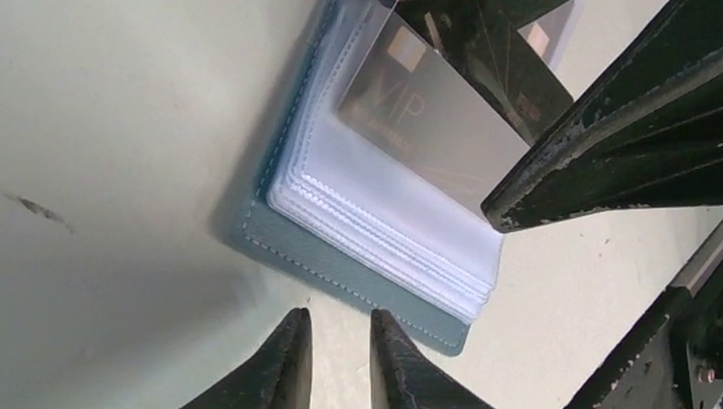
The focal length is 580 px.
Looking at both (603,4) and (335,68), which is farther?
(603,4)

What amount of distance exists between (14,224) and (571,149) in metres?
0.118

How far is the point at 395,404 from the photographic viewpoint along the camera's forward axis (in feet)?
0.279

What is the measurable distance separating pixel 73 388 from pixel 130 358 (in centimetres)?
1.3

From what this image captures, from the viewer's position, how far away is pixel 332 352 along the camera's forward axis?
0.560 ft

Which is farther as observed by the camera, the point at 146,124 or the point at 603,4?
the point at 603,4

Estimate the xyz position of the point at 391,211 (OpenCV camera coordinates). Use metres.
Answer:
(0.008, 0.002, 0.166)

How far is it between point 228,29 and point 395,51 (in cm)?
4.6

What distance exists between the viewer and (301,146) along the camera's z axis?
0.152m

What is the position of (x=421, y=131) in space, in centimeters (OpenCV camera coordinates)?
(1.7, -2.1, 17.0)

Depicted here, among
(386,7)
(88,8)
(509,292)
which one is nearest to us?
(88,8)

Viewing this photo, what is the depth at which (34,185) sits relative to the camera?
4.66 inches

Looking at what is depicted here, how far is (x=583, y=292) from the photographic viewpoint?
26.9cm

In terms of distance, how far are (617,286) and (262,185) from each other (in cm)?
21.1

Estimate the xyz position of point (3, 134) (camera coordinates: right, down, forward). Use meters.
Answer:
(-0.072, -0.014, 0.115)

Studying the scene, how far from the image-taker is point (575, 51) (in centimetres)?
25.8

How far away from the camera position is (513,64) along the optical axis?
18.5cm

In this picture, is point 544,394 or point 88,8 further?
point 544,394

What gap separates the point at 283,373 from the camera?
97mm

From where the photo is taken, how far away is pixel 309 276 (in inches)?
6.43

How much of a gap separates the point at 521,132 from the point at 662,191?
0.055 meters

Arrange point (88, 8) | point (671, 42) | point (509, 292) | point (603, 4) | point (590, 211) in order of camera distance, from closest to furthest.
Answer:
point (671, 42), point (88, 8), point (590, 211), point (509, 292), point (603, 4)

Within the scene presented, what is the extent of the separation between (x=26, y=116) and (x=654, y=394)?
1.086ft
